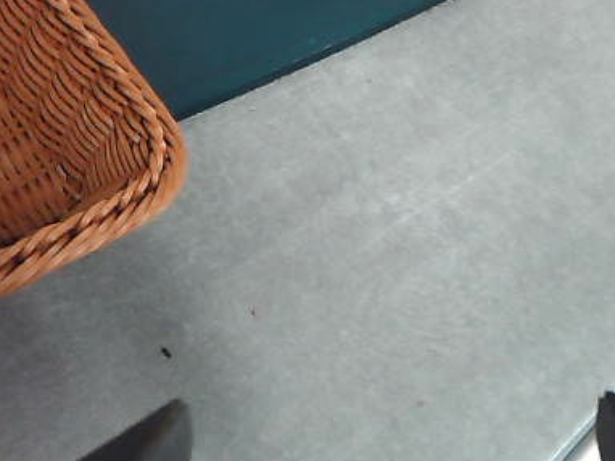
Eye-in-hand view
Does the wicker basket near [13, 97] have to shift right to be in line with the gripper, which stays put?
Options: No | Yes
Yes
Would the gripper's fingertips pass the wicker basket near [13, 97] on a forward move of 56 centimetres?
Options: No | Yes
Yes
